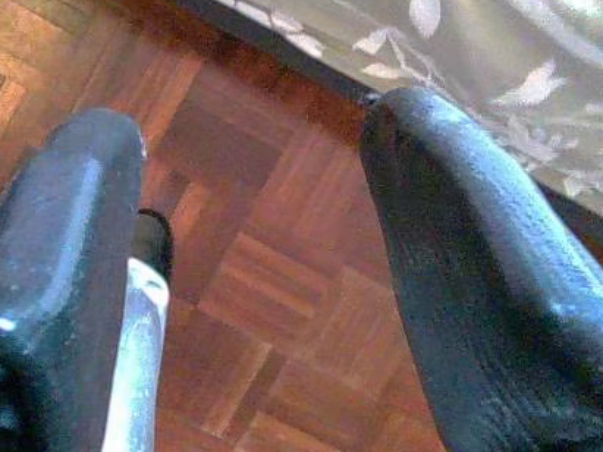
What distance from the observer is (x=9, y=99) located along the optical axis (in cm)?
60.7

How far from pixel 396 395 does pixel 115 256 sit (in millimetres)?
733

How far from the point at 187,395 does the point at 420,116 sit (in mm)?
673

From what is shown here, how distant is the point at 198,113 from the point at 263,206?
0.131 metres

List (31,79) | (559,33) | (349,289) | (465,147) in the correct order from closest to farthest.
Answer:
(465,147) < (559,33) < (31,79) < (349,289)

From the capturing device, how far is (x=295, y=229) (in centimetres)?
69.9

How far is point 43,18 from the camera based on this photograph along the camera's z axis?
600 mm

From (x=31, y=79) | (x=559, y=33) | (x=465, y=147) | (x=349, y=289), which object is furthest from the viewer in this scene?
(x=349, y=289)

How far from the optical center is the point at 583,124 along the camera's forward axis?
460 mm

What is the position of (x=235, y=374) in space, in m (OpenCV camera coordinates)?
(-0.082, 0.178, 0.711)

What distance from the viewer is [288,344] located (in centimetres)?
71.9

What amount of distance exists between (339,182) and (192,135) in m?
0.181

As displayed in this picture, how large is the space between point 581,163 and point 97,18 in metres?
0.507

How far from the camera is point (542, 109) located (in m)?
0.461

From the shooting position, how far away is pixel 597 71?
0.390 metres

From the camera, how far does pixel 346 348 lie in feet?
2.418

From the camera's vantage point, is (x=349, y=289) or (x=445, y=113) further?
(x=349, y=289)

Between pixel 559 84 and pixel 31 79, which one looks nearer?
pixel 559 84

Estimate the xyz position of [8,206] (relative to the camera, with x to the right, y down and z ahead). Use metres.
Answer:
(-0.033, -0.002, 0.063)

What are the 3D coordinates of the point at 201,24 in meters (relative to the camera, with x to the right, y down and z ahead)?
(-0.113, -0.226, 0.637)

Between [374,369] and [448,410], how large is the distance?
2.273 feet

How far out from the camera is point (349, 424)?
2.471 ft
